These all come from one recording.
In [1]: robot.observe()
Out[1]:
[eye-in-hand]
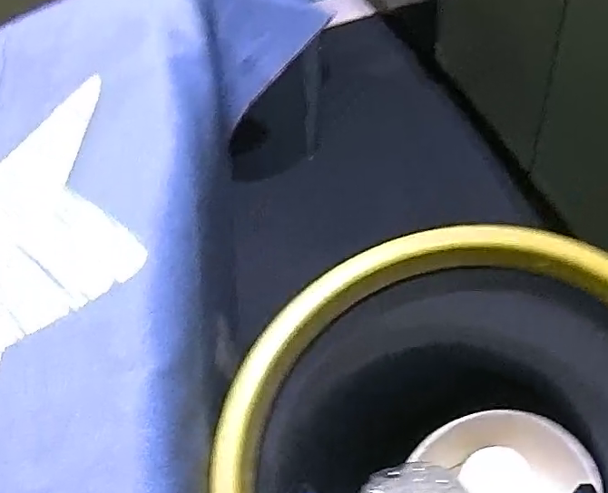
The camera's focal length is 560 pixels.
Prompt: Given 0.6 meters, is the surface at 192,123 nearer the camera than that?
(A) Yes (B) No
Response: (A)

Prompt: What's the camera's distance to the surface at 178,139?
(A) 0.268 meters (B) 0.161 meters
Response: (A)

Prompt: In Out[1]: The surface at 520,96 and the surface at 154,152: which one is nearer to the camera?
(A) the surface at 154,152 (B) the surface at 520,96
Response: (A)

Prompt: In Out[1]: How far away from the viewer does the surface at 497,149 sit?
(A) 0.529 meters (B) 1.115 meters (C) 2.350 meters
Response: (B)

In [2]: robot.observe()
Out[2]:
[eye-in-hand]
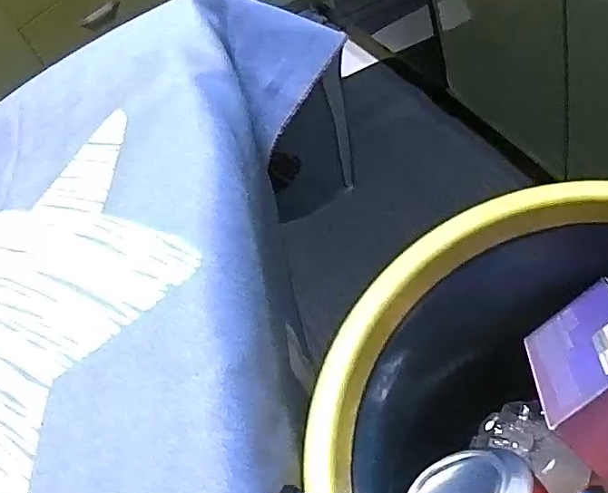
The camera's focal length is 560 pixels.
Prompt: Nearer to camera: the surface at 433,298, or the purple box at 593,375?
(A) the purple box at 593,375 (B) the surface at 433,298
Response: (A)

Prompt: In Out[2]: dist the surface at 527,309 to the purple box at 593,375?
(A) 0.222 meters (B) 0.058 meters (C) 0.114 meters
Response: (B)

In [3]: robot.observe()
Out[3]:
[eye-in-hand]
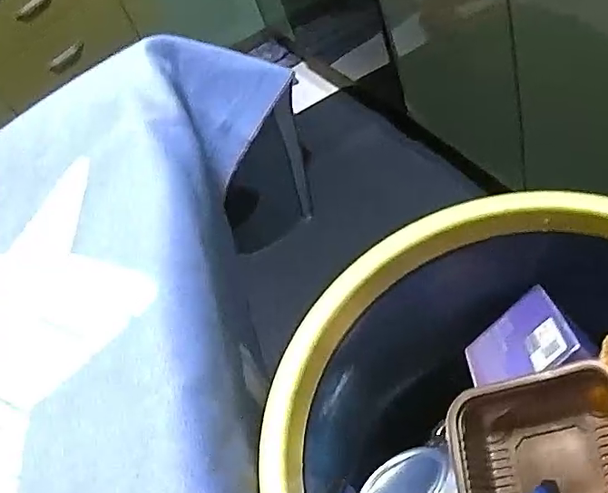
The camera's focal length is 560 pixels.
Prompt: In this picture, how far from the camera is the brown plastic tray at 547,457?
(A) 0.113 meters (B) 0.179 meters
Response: (B)

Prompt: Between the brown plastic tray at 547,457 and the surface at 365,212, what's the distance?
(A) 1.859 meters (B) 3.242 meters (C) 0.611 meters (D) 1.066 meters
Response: (D)

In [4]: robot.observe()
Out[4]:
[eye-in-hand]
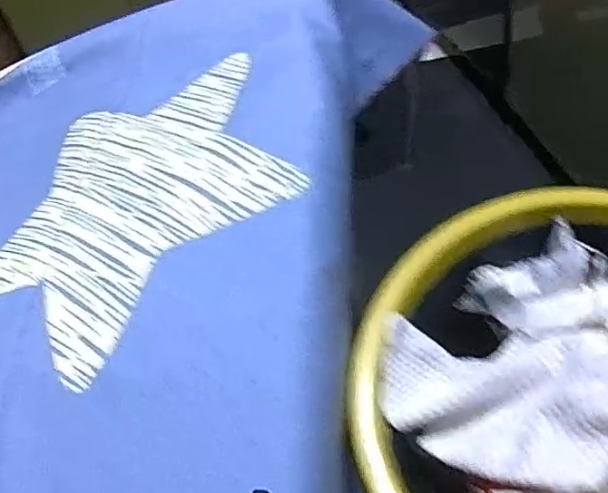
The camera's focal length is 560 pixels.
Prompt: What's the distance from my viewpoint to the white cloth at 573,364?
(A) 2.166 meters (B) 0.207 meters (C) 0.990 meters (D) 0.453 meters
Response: (B)

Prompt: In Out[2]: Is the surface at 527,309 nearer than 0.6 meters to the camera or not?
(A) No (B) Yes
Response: (B)

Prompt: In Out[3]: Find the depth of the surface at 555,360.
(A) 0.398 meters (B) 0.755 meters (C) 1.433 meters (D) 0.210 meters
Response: (D)

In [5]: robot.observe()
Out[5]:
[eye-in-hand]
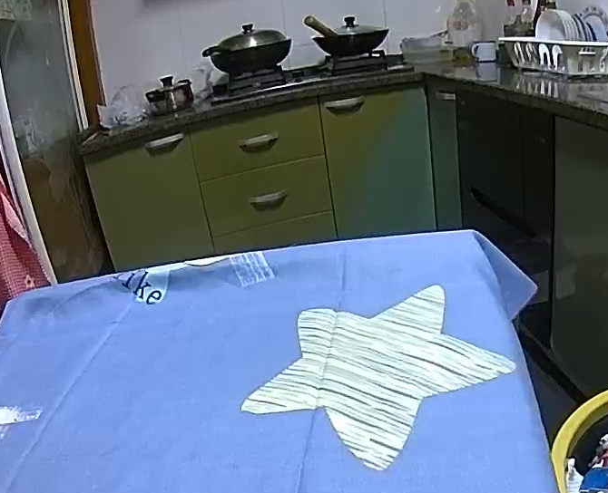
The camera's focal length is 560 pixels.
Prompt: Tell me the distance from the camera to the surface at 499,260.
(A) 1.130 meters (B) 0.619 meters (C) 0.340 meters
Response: (B)

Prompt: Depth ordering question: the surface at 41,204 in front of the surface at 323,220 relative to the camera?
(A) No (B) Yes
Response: (B)

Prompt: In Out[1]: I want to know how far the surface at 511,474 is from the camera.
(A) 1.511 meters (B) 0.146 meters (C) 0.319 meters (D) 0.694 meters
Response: (C)

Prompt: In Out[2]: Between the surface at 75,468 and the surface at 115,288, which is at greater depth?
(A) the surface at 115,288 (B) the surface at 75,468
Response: (A)

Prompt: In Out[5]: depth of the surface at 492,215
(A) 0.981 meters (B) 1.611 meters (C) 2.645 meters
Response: (B)

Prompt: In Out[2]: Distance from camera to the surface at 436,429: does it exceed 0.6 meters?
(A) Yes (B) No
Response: (B)

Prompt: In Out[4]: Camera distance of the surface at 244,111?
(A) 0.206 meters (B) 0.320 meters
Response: (B)

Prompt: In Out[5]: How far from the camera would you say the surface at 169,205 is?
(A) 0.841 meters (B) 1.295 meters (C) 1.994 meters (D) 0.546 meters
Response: (C)

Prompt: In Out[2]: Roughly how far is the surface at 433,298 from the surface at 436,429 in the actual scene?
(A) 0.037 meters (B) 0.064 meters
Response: (B)

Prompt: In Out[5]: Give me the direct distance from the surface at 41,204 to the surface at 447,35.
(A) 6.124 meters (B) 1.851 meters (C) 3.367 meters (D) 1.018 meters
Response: (B)

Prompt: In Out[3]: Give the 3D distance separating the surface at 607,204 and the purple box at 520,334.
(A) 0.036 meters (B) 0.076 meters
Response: (B)

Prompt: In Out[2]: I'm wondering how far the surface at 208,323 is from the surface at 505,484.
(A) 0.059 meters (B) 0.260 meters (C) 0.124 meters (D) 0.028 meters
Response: (C)

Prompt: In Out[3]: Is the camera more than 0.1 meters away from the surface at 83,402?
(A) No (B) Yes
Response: (B)

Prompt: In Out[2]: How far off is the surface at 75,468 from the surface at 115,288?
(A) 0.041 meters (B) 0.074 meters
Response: (B)

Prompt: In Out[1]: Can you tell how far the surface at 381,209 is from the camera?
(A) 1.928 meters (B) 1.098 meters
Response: (B)

